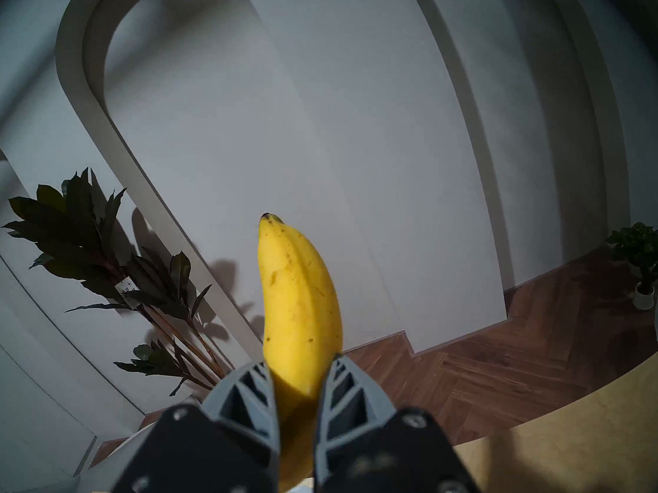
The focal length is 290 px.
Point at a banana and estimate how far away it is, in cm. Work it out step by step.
Location: (302, 342)
Endpoints: (263, 353), (341, 348)
Span in the image = sqrt((341 - 263)**2 + (353 - 348)**2) = 78 px
Actual span ~ 3.2 cm
Distance from the camera = focal length * actual span / span in the image = 290 * 3.2 / 78 = 11.9 cm
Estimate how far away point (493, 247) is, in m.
1.156
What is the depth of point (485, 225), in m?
1.114
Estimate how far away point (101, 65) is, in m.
1.041
